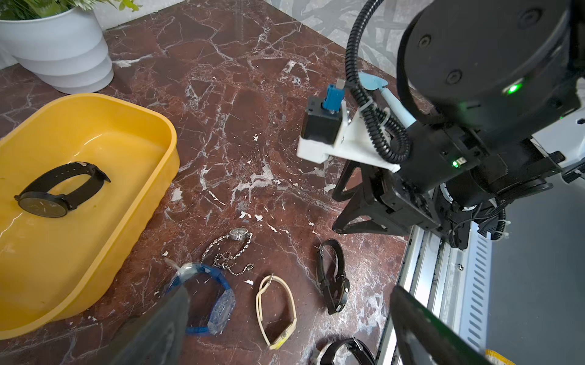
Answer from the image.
To center on the translucent blue plastic watch at pixel (x=221, y=306), the arm must translate left.
The arm's lateral step to align the jaws with the shallow yellow plastic storage box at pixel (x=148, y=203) is 17.3 centimeters to the left.
For the fingers to line up with the cream-strapped watch at pixel (x=278, y=311), the hand should shift 1.6 centimeters to the left.
In the end effector's own frame, reaching the green light takes a move of 9.4 centimeters to the right, 8.1 centimeters up and 3.2 centimeters forward.
